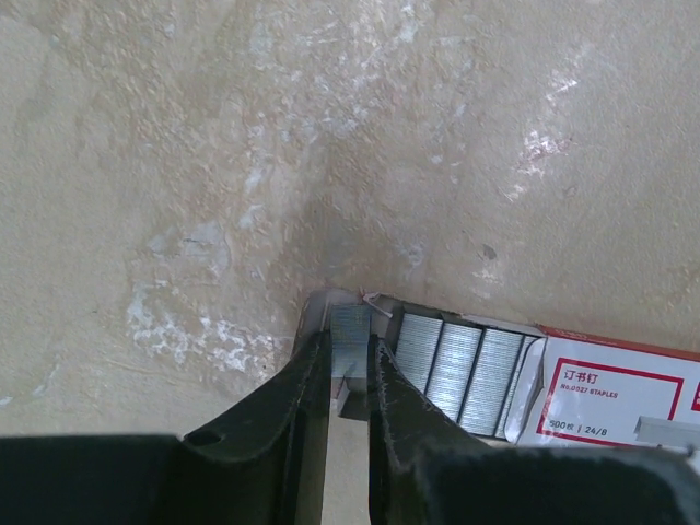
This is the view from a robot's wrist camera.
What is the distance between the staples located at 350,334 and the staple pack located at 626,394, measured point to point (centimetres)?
8.9 cm
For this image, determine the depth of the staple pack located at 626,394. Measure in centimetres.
14.2 cm
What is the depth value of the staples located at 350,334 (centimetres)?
14.6 cm
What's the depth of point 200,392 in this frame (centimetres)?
15.7 cm
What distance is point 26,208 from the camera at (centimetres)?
14.4 cm
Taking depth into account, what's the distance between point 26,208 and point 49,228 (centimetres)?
0.8 cm
